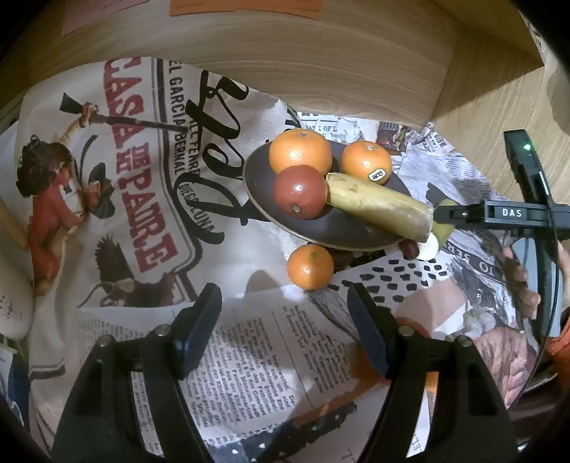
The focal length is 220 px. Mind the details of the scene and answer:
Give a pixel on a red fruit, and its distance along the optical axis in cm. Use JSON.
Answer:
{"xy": [300, 191], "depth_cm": 16.9}

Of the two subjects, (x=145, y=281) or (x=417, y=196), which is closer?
(x=145, y=281)

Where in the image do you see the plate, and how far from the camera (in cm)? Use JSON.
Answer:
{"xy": [264, 199], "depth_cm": 19.6}

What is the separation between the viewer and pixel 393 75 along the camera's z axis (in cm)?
29.1

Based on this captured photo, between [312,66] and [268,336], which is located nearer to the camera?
[268,336]

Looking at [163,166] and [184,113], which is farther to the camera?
[163,166]

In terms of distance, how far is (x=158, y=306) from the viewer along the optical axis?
13.3cm

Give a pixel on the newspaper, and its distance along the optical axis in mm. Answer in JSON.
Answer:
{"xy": [249, 342], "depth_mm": 130}

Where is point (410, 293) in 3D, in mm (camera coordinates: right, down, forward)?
(109, 56, 163)

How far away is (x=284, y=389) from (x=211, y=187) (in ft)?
0.654

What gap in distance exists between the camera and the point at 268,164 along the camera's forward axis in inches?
9.39

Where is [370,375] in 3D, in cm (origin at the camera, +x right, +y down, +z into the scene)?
(5.9, 10.0, 11.8)

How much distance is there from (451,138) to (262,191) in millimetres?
427

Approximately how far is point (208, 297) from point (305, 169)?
4.98 inches

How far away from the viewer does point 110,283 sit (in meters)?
0.132

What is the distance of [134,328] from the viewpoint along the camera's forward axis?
0.373ft

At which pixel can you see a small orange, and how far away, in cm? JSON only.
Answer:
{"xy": [310, 266], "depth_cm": 14.9}

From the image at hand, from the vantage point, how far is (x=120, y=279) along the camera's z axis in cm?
13.8

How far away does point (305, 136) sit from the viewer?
0.671 ft

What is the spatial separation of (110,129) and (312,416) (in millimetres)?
280

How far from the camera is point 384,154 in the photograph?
225mm
